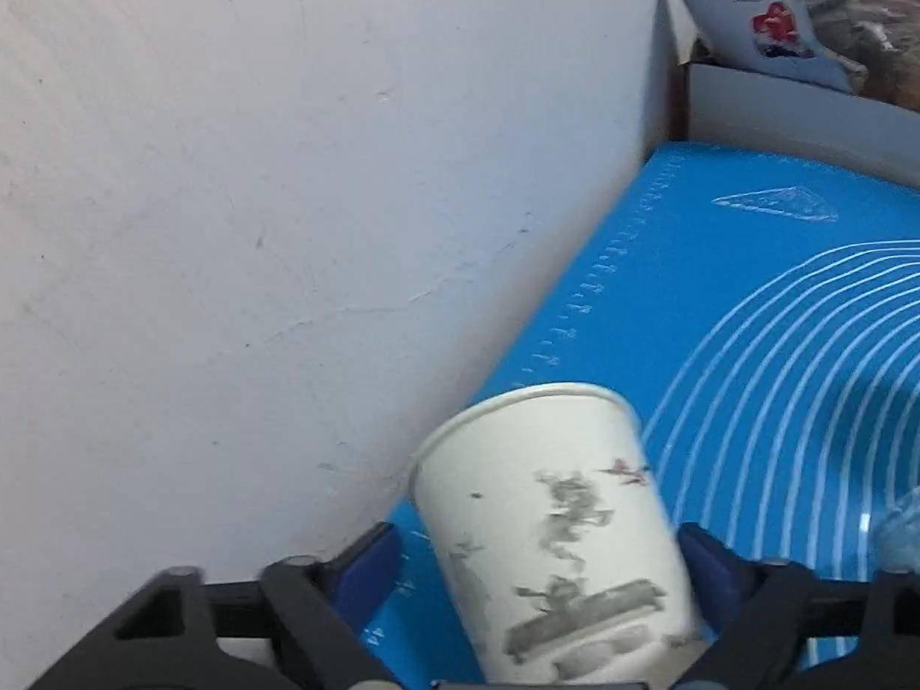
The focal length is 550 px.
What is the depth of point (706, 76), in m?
0.41
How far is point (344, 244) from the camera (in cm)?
16.3
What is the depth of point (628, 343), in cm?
24.8
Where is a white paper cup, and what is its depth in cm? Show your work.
Pixel: (532, 491)
Edges: (448, 587), (665, 515)
Apparent size = √((665 − 448)² + (587 − 515)²) = 229 px
Real size ≈ 5.3 cm
Depth = focal length × real size / apparent size = 550 × 5.3 / 229 = 12.7 cm
